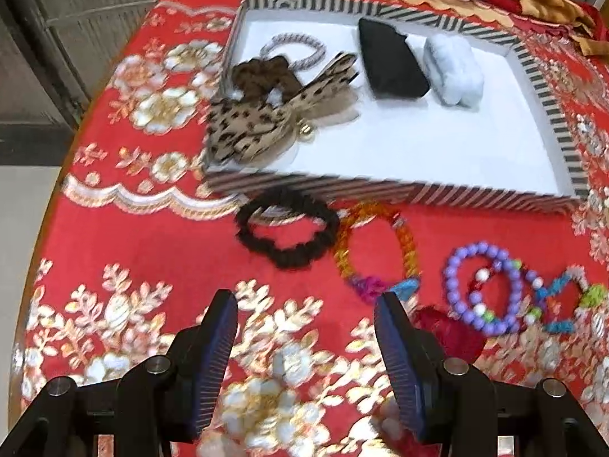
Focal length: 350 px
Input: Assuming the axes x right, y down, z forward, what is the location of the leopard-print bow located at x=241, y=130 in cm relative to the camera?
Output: -4.4, -6.2, 23.8
